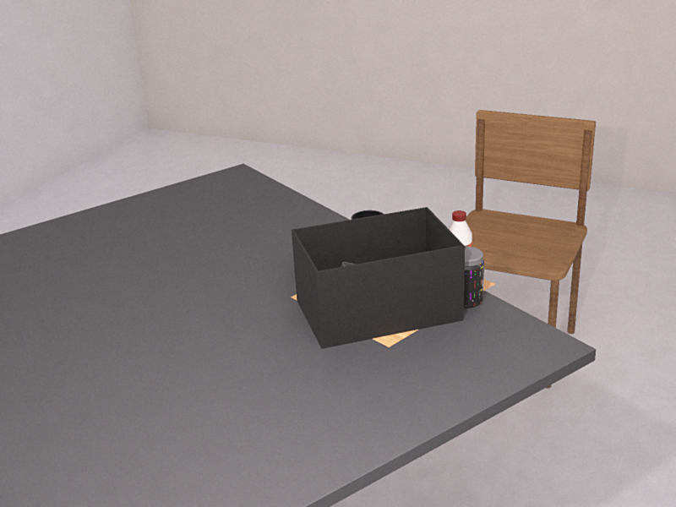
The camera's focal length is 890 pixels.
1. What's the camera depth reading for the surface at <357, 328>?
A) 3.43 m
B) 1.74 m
B) 1.74 m
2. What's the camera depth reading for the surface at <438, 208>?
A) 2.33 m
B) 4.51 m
B) 4.51 m
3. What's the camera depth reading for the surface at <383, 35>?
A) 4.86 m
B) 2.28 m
A) 4.86 m
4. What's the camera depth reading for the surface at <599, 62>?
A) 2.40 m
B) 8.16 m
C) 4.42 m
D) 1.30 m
C) 4.42 m
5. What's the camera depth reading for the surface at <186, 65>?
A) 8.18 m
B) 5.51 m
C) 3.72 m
B) 5.51 m
